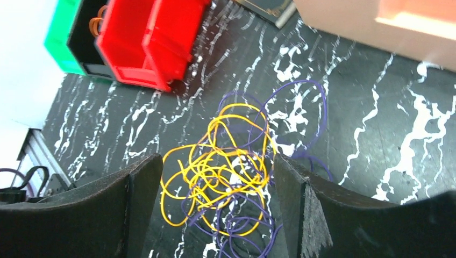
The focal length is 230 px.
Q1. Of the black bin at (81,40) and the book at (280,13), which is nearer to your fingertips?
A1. book

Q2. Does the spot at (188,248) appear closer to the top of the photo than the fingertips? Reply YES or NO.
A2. NO.

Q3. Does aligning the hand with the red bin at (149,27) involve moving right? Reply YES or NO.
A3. NO.

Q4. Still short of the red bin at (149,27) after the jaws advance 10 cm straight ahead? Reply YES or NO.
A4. YES.

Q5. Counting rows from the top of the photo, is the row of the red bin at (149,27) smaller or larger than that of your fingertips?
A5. Smaller.

